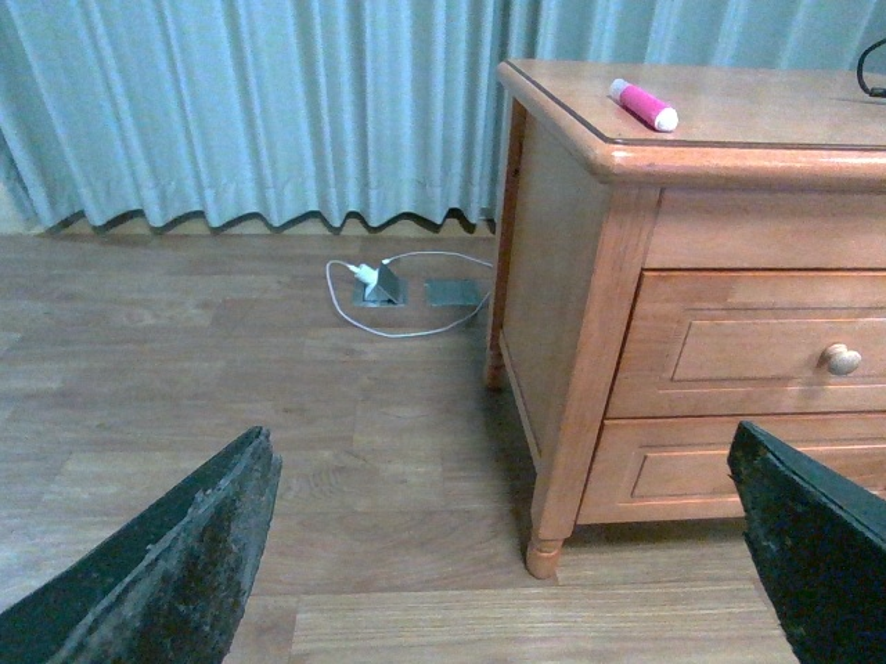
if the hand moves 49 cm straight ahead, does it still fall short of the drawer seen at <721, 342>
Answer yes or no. No.
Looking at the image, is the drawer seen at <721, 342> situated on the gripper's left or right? Right, no doubt.
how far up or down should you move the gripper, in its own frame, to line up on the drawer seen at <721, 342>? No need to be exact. The gripper's vertical error to the drawer seen at <721, 342>, expressed in its own frame, is 17 cm down.
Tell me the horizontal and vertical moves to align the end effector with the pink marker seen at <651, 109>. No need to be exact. 14 cm right and 1 cm up in the end effector's frame.
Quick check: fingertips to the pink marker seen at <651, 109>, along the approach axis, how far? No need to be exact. 34 cm.
